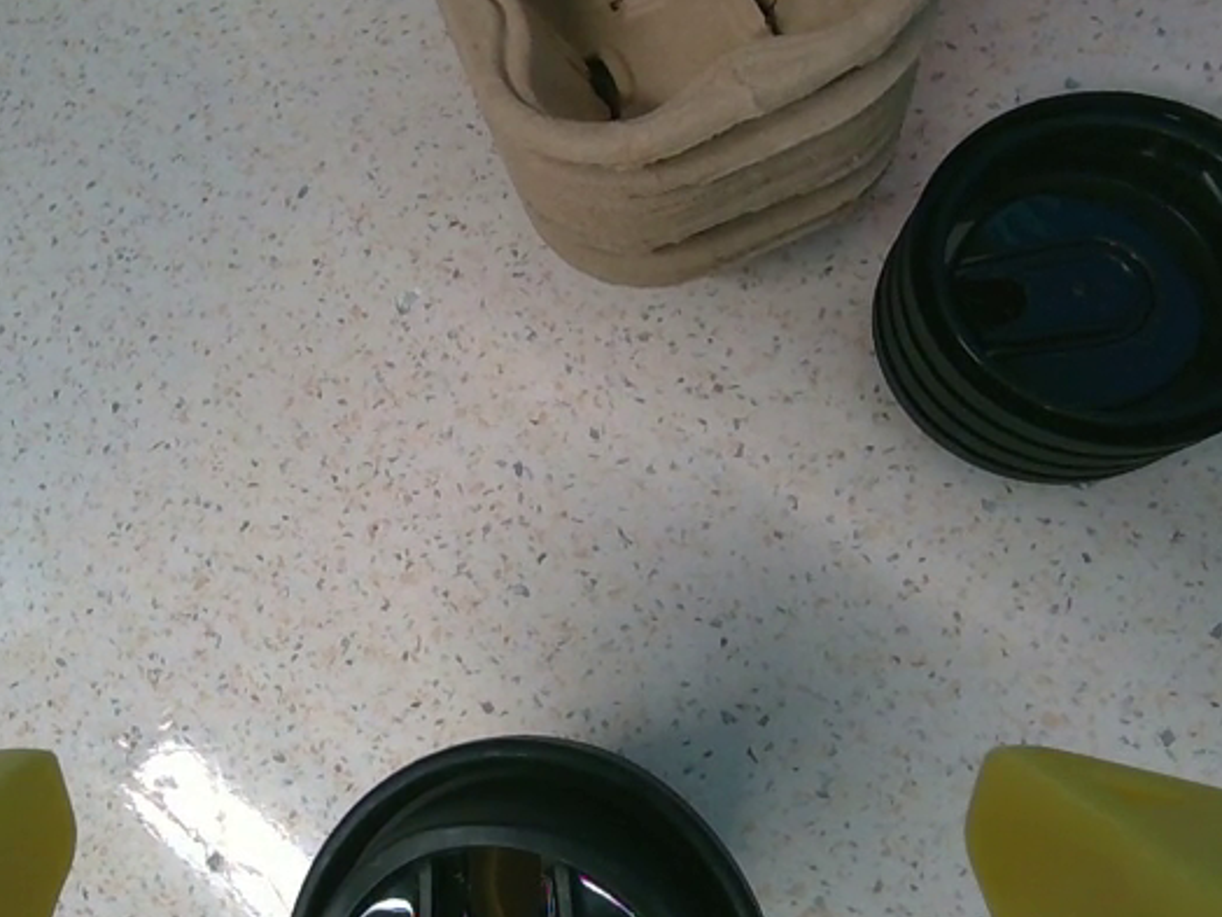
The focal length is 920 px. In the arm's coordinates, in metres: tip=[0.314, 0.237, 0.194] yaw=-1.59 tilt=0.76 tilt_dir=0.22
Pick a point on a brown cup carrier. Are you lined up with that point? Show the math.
Brown cup carrier: pixel (761, 124)
Spot straight below the gripper: (607, 757)
Error right in the image ≈ 0.038 m
Error up in the image ≈ 0.128 m
Image right, in the arm's axes = (cos(yaw), sin(yaw)) = (cos(-1.59), sin(-1.59)) = (-0.019, -1.000)
Image up, in the arm's axes = (-sin(yaw), cos(yaw)) = (1.000, -0.019)
Move = error right × image right + error up × image up = 0.038 × (-0.019, -1.000) + 0.128 × (1.000, -0.019) = (0.127, -0.040) m
Goal = tip + move = (0.314, 0.237) + (0.127, -0.040) = (0.441, 0.197) m
Length of the move = √(0.127² + (-0.040)²) = 0.133 m
Lined up (within 0.02 m)? 0.133 ≥ 0.02, so no
